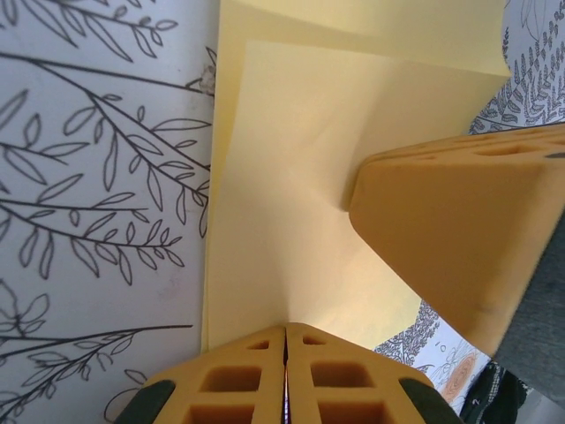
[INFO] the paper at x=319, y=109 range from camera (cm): 7.4
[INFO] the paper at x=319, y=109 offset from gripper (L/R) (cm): right by 0.7
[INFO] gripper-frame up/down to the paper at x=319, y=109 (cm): up by 6.0
